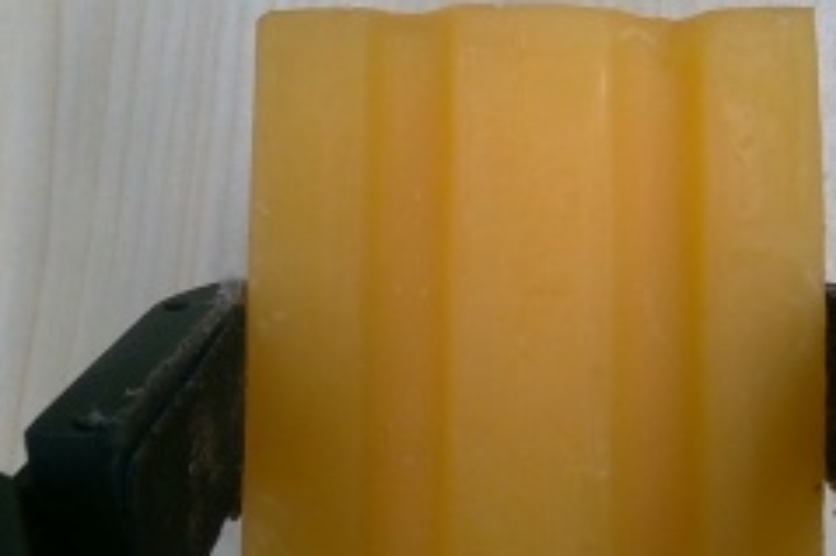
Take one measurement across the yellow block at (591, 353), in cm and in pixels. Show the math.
True size ≈ 5.9 cm
Edges: (250, 353), (820, 353)
Apparent size = 820 - 250 = 570 px
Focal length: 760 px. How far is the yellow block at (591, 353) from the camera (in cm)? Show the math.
Depth = focal length * true size / apparent size = 760 * 5.9 / 570 = 7.9 cm
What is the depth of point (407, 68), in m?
0.08
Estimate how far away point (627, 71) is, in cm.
8.5
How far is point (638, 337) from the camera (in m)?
0.08
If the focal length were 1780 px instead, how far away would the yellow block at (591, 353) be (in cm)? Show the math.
Depth = focal length * true size / apparent size = 1780 * 5.9 / 570 = 18.4 cm
